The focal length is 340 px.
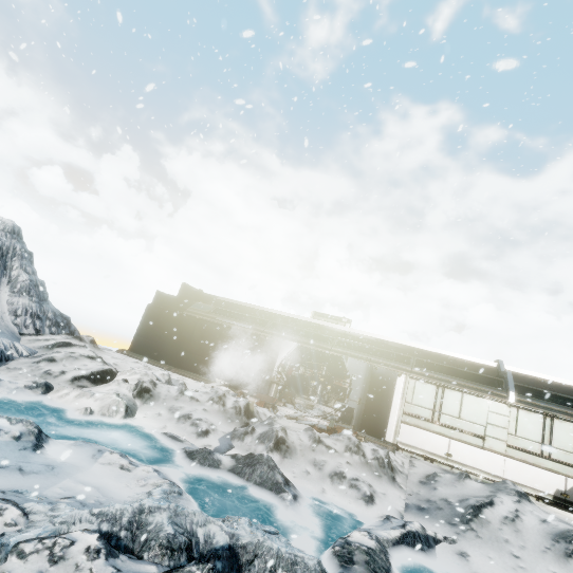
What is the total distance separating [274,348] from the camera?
16.0 m

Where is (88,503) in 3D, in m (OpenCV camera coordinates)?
(-2.95, 3.25, 5.33)

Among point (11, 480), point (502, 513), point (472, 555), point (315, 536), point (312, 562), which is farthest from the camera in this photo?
point (502, 513)

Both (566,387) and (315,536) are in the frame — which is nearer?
(315,536)

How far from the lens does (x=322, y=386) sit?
21770 millimetres

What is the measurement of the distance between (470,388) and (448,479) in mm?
4099

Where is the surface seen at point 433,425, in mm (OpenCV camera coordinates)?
(5722, 5377, 13149)

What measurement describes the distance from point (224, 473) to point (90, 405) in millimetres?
4588

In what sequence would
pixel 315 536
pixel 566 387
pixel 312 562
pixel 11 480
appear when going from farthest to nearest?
pixel 566 387 > pixel 315 536 > pixel 11 480 > pixel 312 562

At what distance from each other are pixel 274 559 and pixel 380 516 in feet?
15.7

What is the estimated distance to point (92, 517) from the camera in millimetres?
4489

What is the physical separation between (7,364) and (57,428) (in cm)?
484

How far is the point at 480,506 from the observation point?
8868mm

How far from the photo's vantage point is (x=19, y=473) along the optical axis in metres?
5.68

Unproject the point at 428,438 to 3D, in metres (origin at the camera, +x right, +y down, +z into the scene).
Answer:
(5.48, 5.82, 13.08)

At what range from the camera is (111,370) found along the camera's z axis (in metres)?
12.5

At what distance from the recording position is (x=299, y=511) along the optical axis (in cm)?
759

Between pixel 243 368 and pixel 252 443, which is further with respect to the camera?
pixel 243 368

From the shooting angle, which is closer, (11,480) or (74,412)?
(11,480)

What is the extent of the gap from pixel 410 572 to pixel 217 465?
4602mm

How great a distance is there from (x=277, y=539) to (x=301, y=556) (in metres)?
0.45

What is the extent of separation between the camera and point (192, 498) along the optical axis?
703 centimetres

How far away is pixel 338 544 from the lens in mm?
6187
